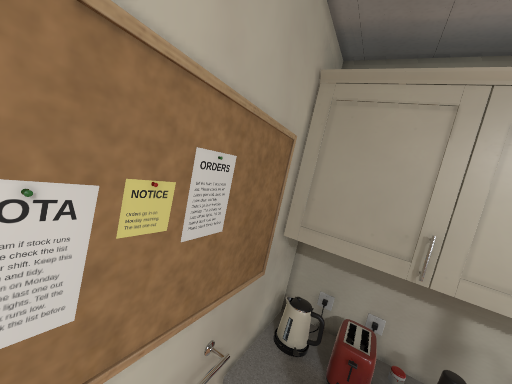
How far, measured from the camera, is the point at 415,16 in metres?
0.877

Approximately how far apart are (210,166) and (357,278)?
1.108 metres

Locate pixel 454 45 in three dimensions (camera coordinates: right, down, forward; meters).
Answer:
(0.859, -0.634, 0.983)

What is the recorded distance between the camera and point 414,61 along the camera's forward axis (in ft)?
3.713

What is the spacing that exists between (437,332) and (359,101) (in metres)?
1.129

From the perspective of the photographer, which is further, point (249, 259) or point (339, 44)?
point (339, 44)

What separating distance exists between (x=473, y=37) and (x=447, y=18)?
172 millimetres

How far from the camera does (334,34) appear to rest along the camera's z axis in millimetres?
1064

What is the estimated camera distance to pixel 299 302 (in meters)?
1.134

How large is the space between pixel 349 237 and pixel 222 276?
22.43 inches

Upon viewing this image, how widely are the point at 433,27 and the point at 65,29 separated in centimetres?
123.0

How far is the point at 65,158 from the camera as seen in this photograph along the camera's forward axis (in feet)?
0.942

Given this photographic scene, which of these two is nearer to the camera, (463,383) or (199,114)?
(199,114)

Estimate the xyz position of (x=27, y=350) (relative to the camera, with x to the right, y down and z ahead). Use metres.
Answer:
(-0.304, 0.211, 0.302)

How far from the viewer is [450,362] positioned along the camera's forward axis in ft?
3.429

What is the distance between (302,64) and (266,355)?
1251mm

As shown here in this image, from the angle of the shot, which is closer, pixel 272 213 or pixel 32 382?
pixel 32 382

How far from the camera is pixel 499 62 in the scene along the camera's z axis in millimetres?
984

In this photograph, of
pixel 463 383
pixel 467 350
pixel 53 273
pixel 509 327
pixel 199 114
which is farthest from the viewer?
pixel 467 350

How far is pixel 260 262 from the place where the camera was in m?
0.923

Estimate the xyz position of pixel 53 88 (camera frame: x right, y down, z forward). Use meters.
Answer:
(-0.233, -0.119, 0.262)

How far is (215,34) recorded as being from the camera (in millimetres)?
462

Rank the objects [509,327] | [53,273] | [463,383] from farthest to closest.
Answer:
[509,327]
[463,383]
[53,273]
